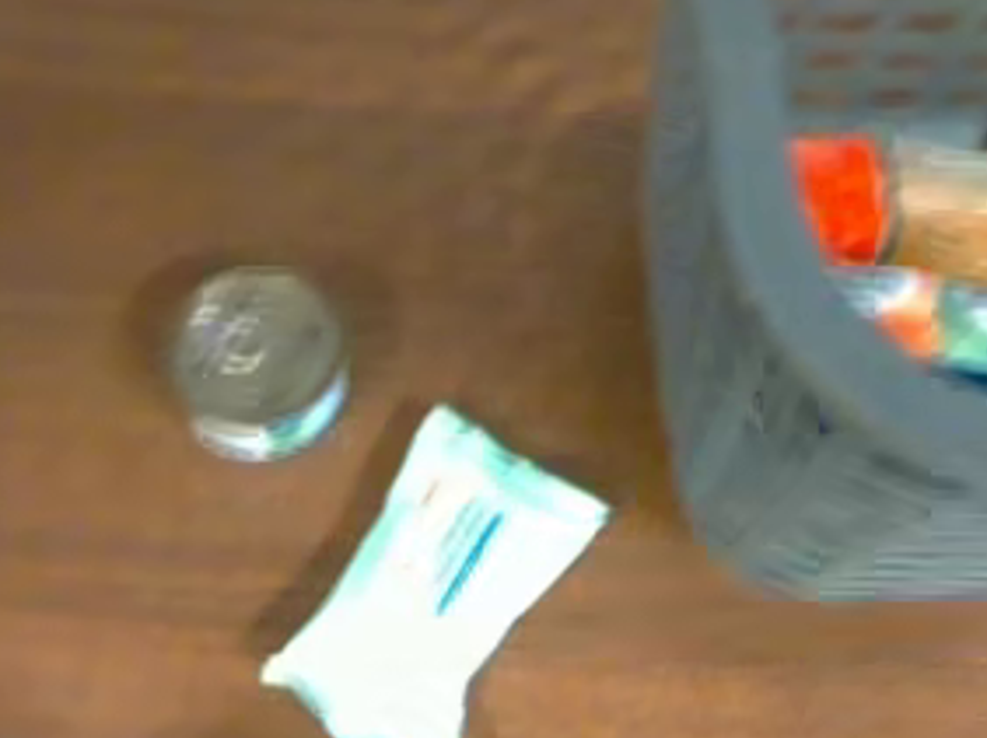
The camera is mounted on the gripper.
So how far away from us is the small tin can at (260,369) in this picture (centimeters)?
47.7 cm
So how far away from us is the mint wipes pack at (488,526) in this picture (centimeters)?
45.3 cm
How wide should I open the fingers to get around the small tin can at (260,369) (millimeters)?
72 mm
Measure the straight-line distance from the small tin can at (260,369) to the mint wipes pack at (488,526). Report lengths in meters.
0.116 m
